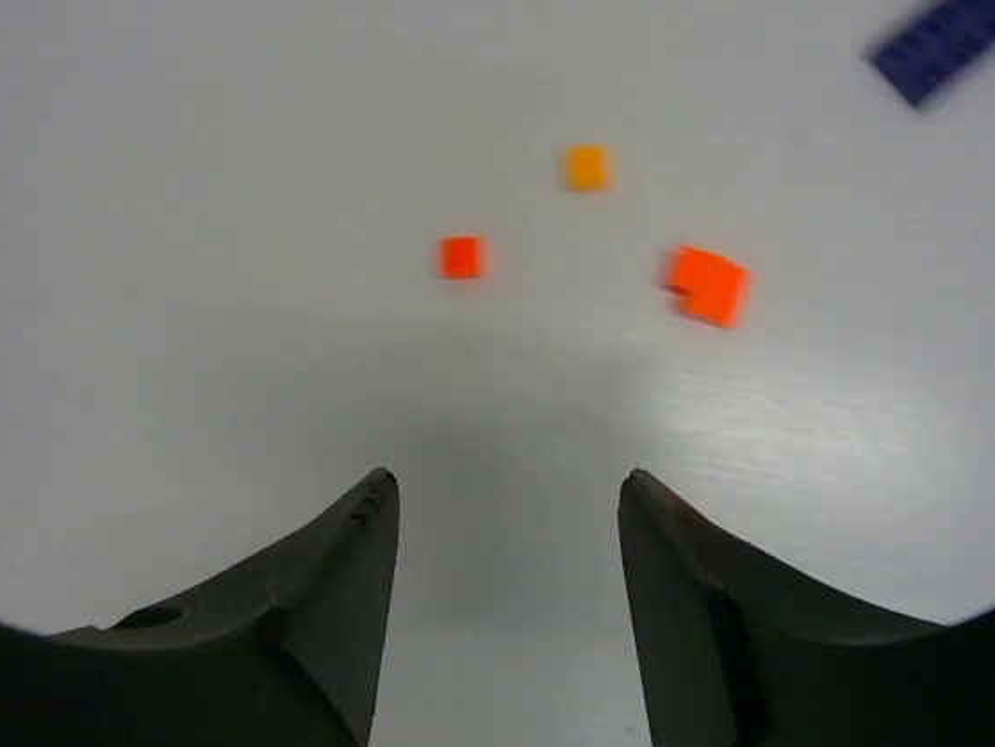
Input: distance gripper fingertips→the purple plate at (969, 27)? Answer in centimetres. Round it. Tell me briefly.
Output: Around 26 cm, I'd say.
